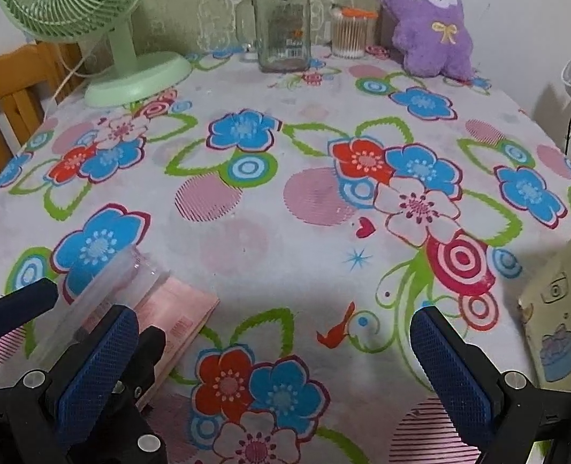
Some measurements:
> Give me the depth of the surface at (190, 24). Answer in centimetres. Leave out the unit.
47.4
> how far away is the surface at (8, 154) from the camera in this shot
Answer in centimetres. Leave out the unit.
59.4
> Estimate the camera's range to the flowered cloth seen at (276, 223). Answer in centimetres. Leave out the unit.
23.2
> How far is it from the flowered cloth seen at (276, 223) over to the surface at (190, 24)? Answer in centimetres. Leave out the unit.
45.5
